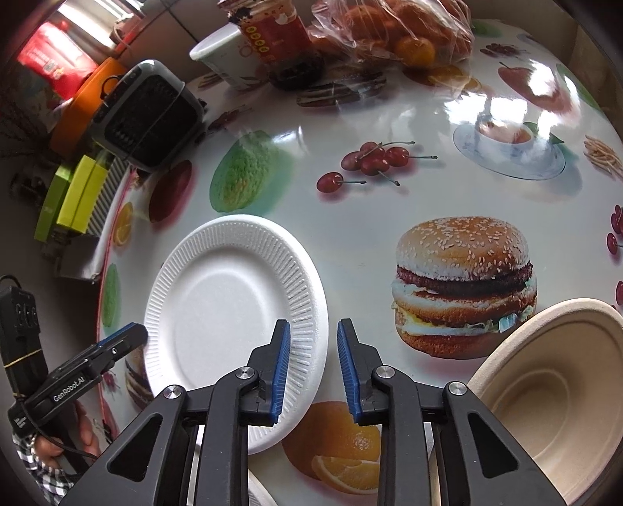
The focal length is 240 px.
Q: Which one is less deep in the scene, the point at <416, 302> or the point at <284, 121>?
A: the point at <416, 302>
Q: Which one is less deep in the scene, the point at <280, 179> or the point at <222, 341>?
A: the point at <222, 341>
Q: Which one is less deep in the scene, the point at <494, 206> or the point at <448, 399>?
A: the point at <448, 399>
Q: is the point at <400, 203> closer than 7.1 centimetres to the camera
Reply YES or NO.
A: NO
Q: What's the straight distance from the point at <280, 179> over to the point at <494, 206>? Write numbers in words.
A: sixteen centimetres
